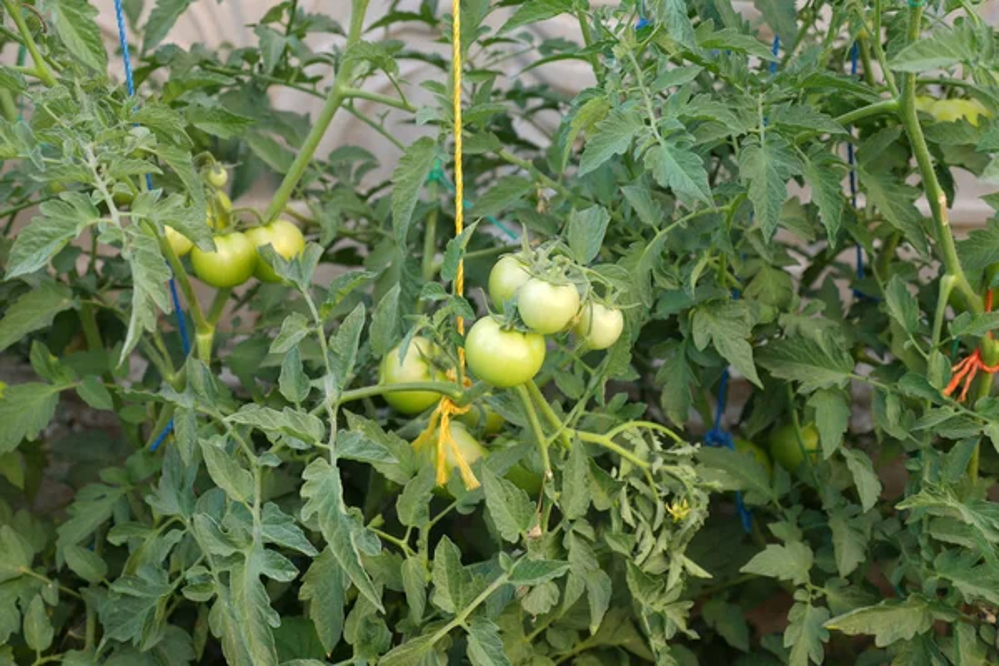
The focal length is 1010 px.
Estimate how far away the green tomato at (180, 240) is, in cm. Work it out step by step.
Opposite edges: (165, 226), (188, 253)
True size ≈ 3.5 cm
Size in pixels = √((188 - 165)² + (253 - 226)²) = 35 px
Depth = focal length · true size / size in pixels = 1010 · 3.5 / 35 = 101.0 cm
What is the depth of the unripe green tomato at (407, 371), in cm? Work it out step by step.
Opposite edges: (415, 336), (415, 415)
True size ≈ 7.0 cm
Size in pixels = 415 - 336 = 79 px
Depth = focal length · true size / size in pixels = 1010 · 7.0 / 79 = 89.5 cm
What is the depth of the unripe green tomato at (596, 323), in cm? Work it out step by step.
Opposite edges: (574, 326), (624, 326)
True size ≈ 3.5 cm
Size in pixels = 624 - 574 = 50 px
Depth = focal length · true size / size in pixels = 1010 · 3.5 / 50 = 70.7 cm
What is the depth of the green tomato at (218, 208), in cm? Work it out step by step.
Opposite edges: (222, 191), (217, 230)
True size ≈ 4.0 cm
Size in pixels = √((222 - 217)² + (230 - 191)²) = 39 px
Depth = focal length · true size / size in pixels = 1010 · 4.0 / 39 = 103.6 cm
